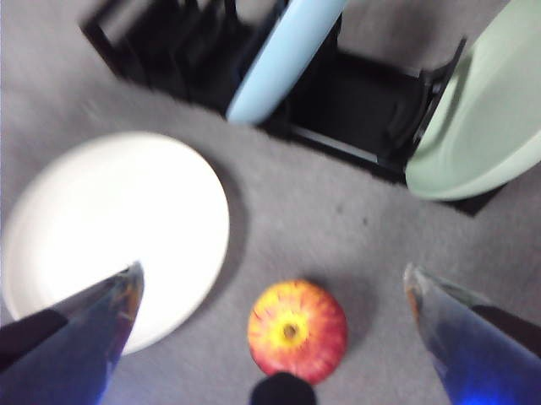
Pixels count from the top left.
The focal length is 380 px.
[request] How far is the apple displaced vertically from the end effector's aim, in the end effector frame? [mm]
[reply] down by 94
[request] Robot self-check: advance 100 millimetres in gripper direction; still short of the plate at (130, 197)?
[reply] yes
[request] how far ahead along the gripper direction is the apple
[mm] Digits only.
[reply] 88
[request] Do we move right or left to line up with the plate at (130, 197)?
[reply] left
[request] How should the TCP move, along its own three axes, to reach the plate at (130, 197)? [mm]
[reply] left by 139, then down by 56, then forward by 226
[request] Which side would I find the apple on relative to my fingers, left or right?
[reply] right
